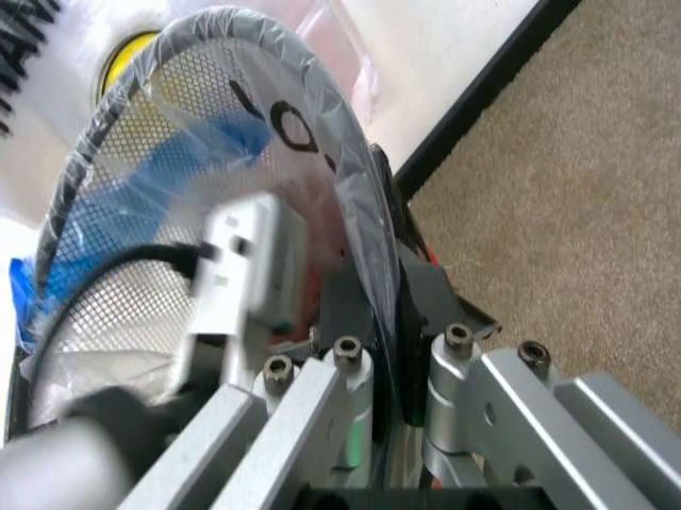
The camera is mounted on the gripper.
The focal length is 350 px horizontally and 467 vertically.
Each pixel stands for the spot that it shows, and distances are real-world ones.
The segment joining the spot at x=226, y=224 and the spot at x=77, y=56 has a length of 26 cm.
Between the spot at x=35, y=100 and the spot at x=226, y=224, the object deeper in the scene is the spot at x=35, y=100.
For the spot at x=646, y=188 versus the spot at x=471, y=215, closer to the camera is the spot at x=646, y=188.
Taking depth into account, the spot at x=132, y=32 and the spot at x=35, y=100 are 9 cm apart.
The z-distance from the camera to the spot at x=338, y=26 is 32 cm.
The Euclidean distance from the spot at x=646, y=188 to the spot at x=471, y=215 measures 19 cm.
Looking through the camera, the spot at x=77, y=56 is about 30 cm away.
